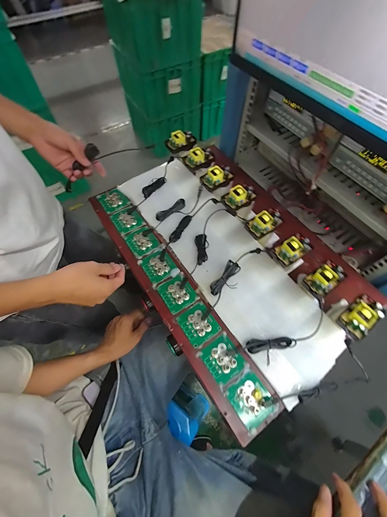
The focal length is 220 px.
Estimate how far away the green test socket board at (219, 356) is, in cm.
39.6
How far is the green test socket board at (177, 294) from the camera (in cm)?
45.4
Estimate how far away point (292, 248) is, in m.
0.393
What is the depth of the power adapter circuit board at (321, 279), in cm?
37.5
